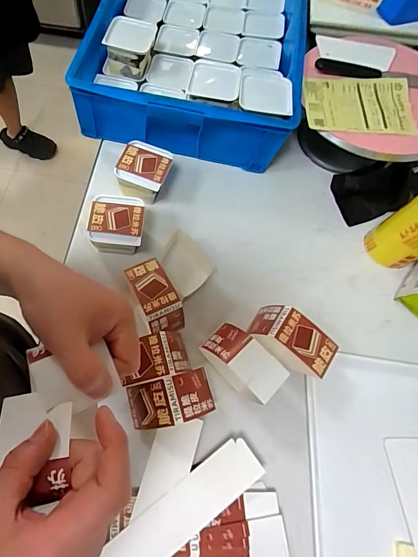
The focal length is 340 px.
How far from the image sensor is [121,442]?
0.704ft

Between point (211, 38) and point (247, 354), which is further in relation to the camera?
point (211, 38)

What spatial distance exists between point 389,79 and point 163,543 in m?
0.851

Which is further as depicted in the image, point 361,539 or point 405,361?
point 405,361

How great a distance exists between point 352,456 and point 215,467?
0.699 ft

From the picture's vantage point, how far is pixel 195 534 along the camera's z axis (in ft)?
1.698

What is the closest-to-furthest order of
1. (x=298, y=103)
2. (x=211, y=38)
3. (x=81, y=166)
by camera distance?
1. (x=298, y=103)
2. (x=211, y=38)
3. (x=81, y=166)

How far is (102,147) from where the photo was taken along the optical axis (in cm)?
71.2

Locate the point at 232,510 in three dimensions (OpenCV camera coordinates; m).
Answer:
(0.019, 0.310, 0.539)

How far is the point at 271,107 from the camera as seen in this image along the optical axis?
24.15 inches

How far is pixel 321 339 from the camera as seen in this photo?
59.1 cm

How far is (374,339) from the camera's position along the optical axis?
0.687m

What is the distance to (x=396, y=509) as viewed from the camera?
1.978 ft

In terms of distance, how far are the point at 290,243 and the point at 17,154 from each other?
1.614m

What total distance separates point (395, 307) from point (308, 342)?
23.3 centimetres

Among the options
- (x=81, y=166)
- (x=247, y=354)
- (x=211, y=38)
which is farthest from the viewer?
(x=81, y=166)

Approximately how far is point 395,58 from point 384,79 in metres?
0.091

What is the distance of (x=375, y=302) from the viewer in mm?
715

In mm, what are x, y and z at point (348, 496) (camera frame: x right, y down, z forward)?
(183, 300, 594)

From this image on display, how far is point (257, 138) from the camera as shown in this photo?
0.651m

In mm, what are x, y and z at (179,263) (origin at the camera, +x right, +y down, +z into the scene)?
(-65, -38, 659)

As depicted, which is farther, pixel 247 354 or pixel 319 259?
pixel 319 259

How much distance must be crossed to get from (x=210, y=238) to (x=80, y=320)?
0.460 m
